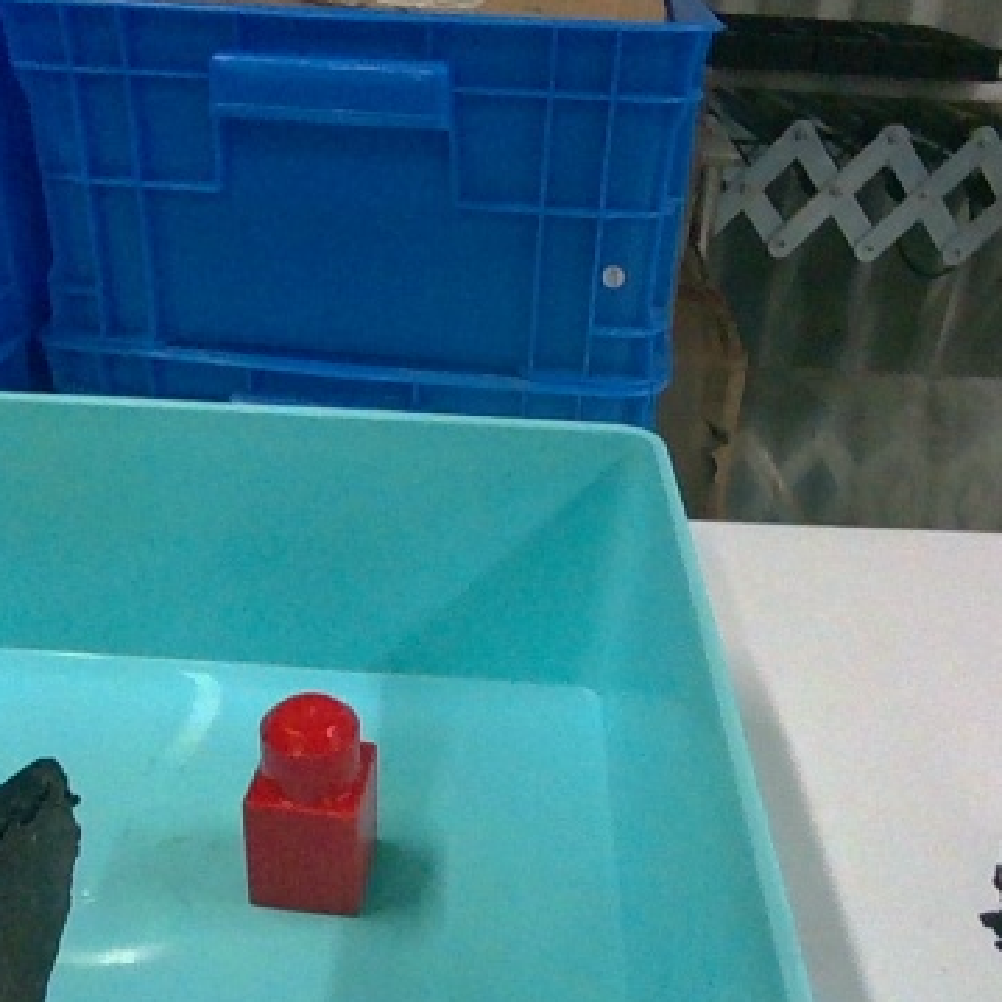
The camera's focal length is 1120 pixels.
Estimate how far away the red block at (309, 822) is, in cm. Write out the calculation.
Real size ≈ 6.1 cm
Edge pixels: (309, 693), (309, 911)
Size in pixels = 911 - 693 = 218 px
Depth = focal length × real size / size in pixels = 1120 × 6.1 / 218 = 31.3 cm
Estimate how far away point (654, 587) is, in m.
0.323
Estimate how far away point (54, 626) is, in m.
0.405
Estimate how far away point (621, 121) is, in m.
0.479
